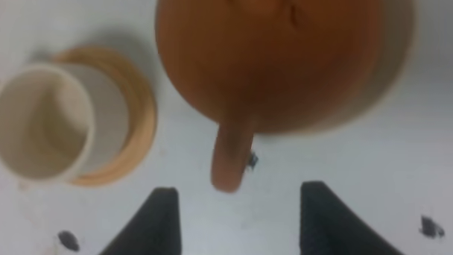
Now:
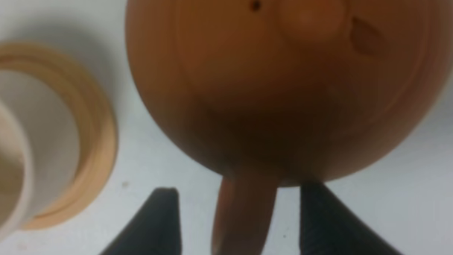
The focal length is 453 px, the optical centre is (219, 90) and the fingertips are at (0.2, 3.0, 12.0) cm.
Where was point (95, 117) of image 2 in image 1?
[141, 101]
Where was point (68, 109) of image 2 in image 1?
[122, 93]
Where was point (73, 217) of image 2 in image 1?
[122, 179]
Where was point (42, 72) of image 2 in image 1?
[105, 67]
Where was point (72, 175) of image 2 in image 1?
[123, 143]
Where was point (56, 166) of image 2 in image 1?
[111, 129]
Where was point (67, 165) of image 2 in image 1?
[119, 132]
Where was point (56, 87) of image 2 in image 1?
[114, 78]
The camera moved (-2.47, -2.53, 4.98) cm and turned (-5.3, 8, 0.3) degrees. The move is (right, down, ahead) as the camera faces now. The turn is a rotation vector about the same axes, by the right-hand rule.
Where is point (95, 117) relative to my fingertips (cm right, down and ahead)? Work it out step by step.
Match in image 1: (141, 101)
Lens distortion: small
With the camera's turn undone = (141, 101) rotated by (5.3, -8, -0.3) degrees = (73, 59)
Shift in y = 59 - 117 = -58 px
Pixels from centre = 59 - 90 = -31 px
Depth = (focal length * move down - pixels from centre * move ahead) / shift = (453 * (-2.53) - (-31) * 4.98) / (-58) = (-1146.09 - (-154.38)) / (-58) = -991.71 / (-58) = 17.1 cm
Right of the camera = (x - centre x) * depth / focal length = (95 - 219) * 17.1 / 453 = -4.7 cm
Down from the camera = (y - centre y) * depth / focal length = (117 - 90) * 17.1 / 453 = 1.0 cm
From the fingertips = (right, down, depth) - fingertips = (-4.7, 1.0, 17.1) - (0.2, 3.0, 12.0) = (-4.9, -2.0, 5.1) cm
Would the fingertips close on that exact spot? no
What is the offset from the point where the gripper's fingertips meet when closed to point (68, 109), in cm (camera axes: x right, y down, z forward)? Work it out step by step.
Match in image 1: (122, 93)
Lens distortion: small
With the camera's turn undone = (122, 93) rotated by (5.3, -8, -0.3) degrees = (53, 51)
Shift in y = 51 - 109 = -58 px
Pixels from centre = 51 - 90 = -39 px
Depth = (focal length * move down - pixels from centre * move ahead) / shift = (453 * (-2.53) - (-39) * 4.98) / (-58) = (-1146.09 - (-194.22)) / (-58) = -951.87 / (-58) = 16.4 cm
Right of the camera = (x - centre x) * depth / focal length = (68 - 219) * 16.4 / 453 = -5.5 cm
Down from the camera = (y - centre y) * depth / focal length = (109 - 90) * 16.4 / 453 = 0.7 cm
From the fingertips = (right, down, depth) - fingertips = (-5.5, 0.7, 16.4) - (0.2, 3.0, 12.0) = (-5.7, -2.3, 4.4) cm
Would the fingertips close on that exact spot? no
